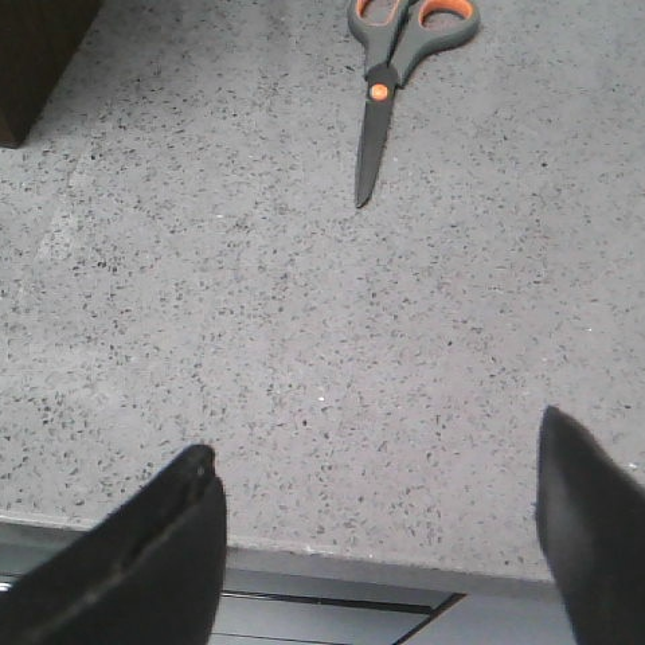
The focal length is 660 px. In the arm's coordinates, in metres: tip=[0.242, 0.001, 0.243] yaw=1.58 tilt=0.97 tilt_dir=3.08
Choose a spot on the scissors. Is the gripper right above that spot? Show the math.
Scissors: at (398, 43)
Spot straight below the gripper: (347, 628)
Error right in the picture ≈ 0.025 m
Error up in the picture ≈ 0.314 m
Picture right, in the arm's axes = (cos(yaw), sin(yaw)) = (cos(1.58), sin(1.58)) = (-0.009, 1.000)
Picture up, in the arm's axes = (-sin(yaw), cos(yaw)) = (-1.000, -0.009)
Move = error right × picture right + error up × picture up = 0.025 × (-0.009, 1.000) + 0.314 × (-1.000, -0.009) = (-0.314, 0.022) m
Target = tip + move = (0.242, 0.001) + (-0.314, 0.022) = (-0.072, 0.023) m
Distance to move = √((-0.314)² + 0.022²) = 0.315 m
Lined up (within 0.02 m)? 0.315 ≥ 0.02, so no
